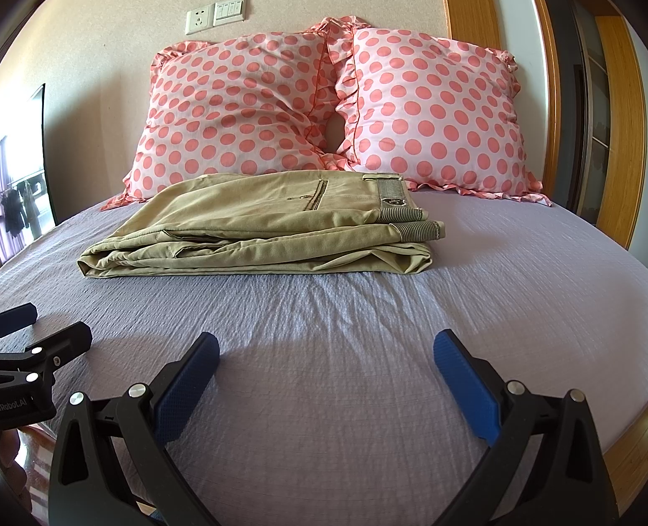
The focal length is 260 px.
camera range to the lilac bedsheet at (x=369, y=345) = 11.9 centimeters
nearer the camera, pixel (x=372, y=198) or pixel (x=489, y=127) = Pixel (x=372, y=198)
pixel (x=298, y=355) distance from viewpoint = 11.5 centimeters
